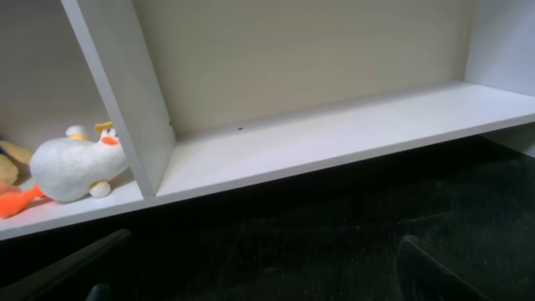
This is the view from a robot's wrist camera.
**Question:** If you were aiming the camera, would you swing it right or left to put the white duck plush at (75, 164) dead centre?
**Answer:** left

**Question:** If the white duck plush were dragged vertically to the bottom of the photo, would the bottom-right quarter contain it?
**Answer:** no

